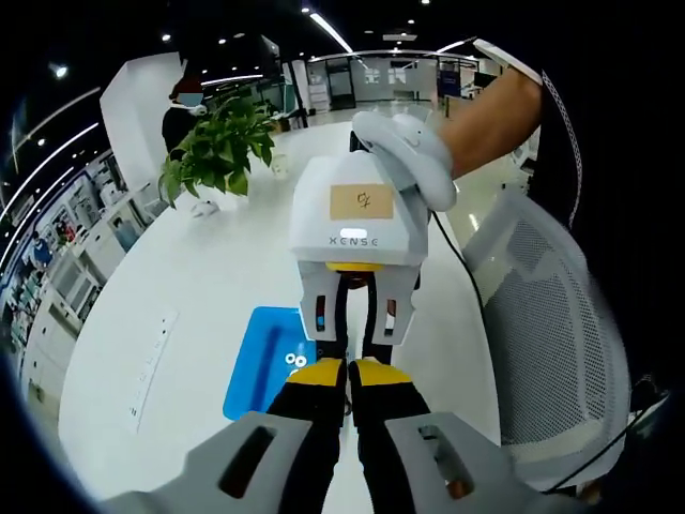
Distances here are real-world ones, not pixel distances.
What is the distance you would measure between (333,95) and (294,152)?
18.813ft

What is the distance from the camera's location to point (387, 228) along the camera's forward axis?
0.087 meters

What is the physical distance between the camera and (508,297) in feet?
1.011

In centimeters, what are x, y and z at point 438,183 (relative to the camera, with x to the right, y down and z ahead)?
(3.8, -3.1, 8.6)

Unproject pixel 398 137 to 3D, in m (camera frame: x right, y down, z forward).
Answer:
(0.022, -0.051, 0.084)

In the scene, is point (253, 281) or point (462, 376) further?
point (253, 281)

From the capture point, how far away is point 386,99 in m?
4.979

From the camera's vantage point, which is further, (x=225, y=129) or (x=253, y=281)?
(x=225, y=129)

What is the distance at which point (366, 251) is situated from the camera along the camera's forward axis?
0.088 m

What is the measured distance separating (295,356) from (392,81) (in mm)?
6567

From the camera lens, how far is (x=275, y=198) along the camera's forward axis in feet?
2.164

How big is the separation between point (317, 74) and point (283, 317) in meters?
6.827

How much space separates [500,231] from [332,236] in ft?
1.178

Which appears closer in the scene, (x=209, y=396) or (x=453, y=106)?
(x=209, y=396)

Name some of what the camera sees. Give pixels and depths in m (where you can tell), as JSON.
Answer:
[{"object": "blue container", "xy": [252, 369], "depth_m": 0.264}, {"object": "mesh office chair", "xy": [558, 321]}]

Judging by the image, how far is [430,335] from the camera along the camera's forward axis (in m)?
0.294

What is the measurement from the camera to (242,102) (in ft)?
1.591

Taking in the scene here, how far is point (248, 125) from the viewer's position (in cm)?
50.6
